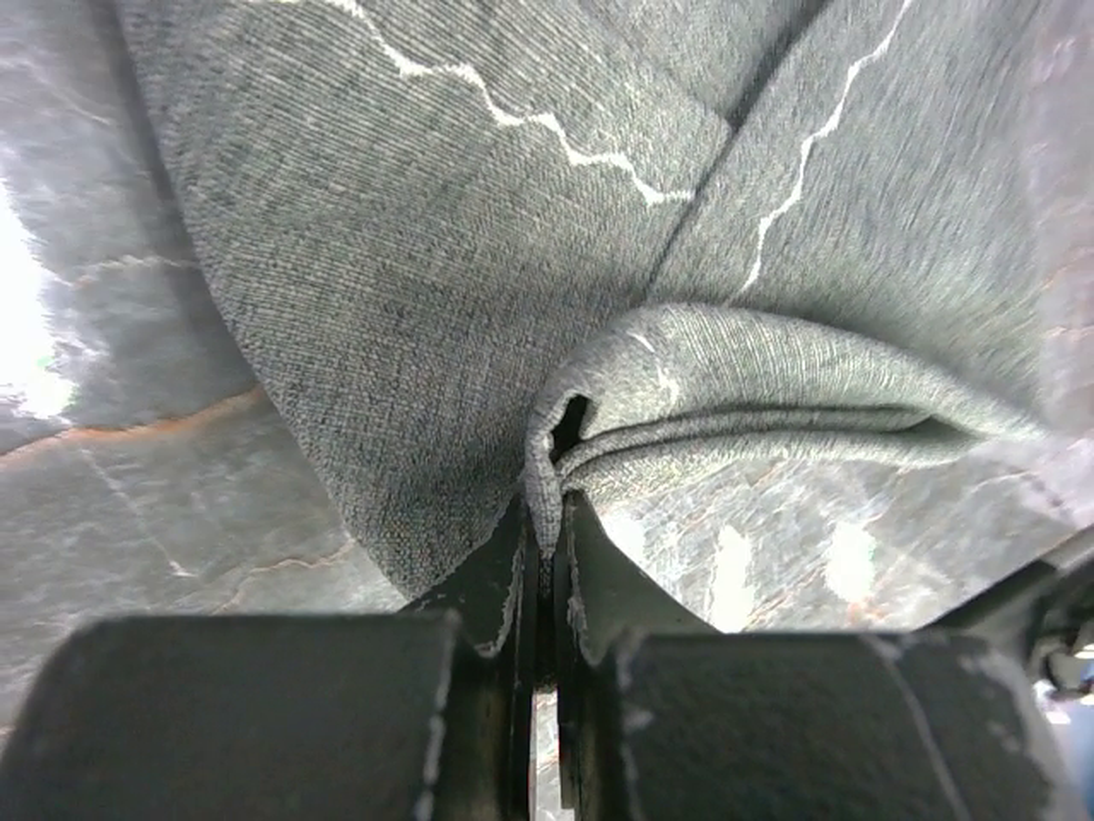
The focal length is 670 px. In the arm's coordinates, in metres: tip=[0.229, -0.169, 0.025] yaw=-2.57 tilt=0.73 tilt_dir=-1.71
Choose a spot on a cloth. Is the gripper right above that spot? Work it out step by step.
Cloth: pixel (735, 223)
Spot straight below the gripper: (514, 468)
Offset right in the image ≈ 0.060 m
Offset up in the image ≈ 0.056 m
Image right, in the arm's axes = (cos(yaw), sin(yaw)) = (cos(-2.57), sin(-2.57)) = (-0.841, -0.541)
Image up, in the arm's axes = (-sin(yaw), cos(yaw)) = (0.541, -0.841)
Move = offset right · image right + offset up · image up = 0.060 · (-0.841, -0.541) + 0.056 · (0.541, -0.841) = (-0.020, -0.080) m
Target = tip + move = (0.229, -0.169) + (-0.020, -0.080) = (0.209, -0.249) m
Length of the move = √((-0.020)² + (-0.080)²) = 0.082 m
Lined up (within 0.02 m)? 0.082 ≥ 0.02, so no
